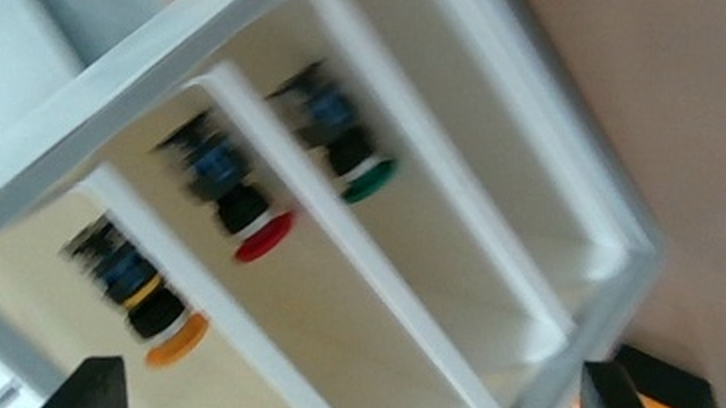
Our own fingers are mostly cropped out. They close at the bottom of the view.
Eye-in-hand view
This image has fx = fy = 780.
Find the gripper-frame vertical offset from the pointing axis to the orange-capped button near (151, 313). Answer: 2.2 inches down
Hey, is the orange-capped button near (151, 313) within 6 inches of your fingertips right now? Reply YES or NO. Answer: NO
